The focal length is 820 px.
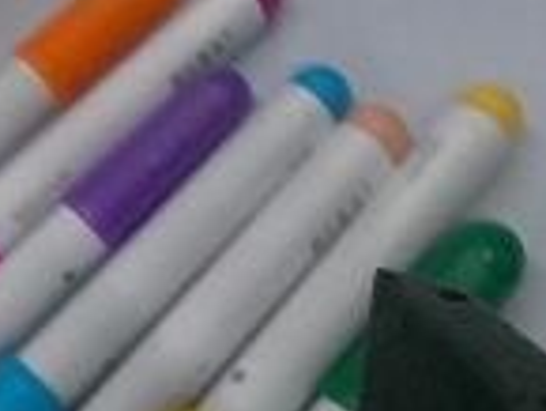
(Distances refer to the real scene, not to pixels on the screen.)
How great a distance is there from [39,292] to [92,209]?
0.068 ft

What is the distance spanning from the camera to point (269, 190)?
175mm

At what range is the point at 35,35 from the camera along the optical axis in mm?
187

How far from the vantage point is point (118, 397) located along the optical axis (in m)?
0.15

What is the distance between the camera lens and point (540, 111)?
19.4 cm

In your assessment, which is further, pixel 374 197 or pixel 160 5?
pixel 160 5

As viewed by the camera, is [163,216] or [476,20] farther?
[476,20]

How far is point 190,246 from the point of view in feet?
0.55

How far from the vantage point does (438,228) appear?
0.562 ft

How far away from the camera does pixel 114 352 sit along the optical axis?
160 mm

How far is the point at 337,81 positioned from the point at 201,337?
0.06 metres

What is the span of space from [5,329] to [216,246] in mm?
47

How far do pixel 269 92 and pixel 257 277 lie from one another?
0.05 metres

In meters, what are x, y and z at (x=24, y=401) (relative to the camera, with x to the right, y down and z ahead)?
(-0.048, 0.038, 0.151)

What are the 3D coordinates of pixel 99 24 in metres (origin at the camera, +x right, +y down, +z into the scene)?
(-0.040, -0.042, 0.189)

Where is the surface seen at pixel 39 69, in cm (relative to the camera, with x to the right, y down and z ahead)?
(-5.3, -3.1, 18.4)

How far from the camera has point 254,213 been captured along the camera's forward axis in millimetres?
173

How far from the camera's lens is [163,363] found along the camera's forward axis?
15.6cm

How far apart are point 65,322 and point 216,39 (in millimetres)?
73

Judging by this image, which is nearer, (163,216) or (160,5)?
(163,216)
